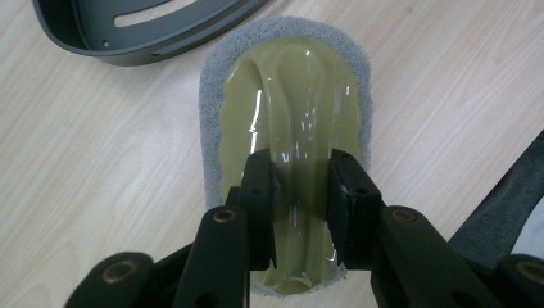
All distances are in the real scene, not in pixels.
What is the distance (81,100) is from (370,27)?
217 mm

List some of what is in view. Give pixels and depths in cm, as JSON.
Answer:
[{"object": "scrubbing sponge", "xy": [288, 128], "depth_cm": 9.2}]

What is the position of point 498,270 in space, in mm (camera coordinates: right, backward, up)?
(48, -59, -25)

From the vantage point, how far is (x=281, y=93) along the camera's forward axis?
0.09m

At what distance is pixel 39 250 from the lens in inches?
8.32

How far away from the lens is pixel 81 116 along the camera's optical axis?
0.652ft

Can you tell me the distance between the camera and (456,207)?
9.31 inches

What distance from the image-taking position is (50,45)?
7.47 inches

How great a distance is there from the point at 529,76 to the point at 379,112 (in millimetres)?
128

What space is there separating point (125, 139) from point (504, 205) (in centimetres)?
32.1

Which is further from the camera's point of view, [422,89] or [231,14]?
[422,89]

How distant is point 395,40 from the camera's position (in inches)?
8.24

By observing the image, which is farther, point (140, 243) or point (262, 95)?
point (140, 243)

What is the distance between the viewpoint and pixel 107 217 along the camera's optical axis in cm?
21.2

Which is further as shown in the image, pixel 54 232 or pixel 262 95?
pixel 54 232

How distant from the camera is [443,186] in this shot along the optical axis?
233 millimetres

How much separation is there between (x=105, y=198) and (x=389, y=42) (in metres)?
0.24

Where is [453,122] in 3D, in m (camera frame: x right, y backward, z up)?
(0.149, -0.224, 0.025)
